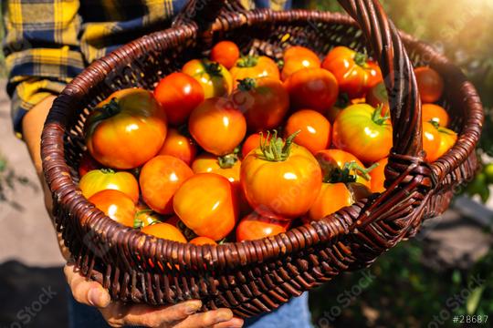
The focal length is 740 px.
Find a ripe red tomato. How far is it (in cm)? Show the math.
Location: (280, 179)
Edges: (246, 158), (314, 199)
Apparent size = √((314 − 246)² + (199 − 158)²) = 79 px
Real size ≈ 7.7 cm
Distance from the camera = focal length × real size ÷ apparent size = 740 × 7.7 ÷ 79 = 72.1 cm
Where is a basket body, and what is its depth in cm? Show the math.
Location: (265, 258)
Edges: (57, 199), (473, 152)
Apparent size = √((473 − 57)² + (199 − 152)²) = 419 px
Real size ≈ 38.6 cm
Distance from the camera = focal length × real size ÷ apparent size = 740 × 38.6 ÷ 419 = 68.2 cm
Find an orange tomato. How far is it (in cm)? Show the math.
Location: (126, 129)
Edges: (94, 158), (156, 101)
Apparent size = √((156 − 94)² + (158 − 101)²) = 84 px
Real size ≈ 8.9 cm
Distance from the camera = focal length × real size ÷ apparent size = 740 × 8.9 ÷ 84 = 78.4 cm
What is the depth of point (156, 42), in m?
0.828
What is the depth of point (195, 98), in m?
0.841
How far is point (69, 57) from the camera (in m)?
0.874
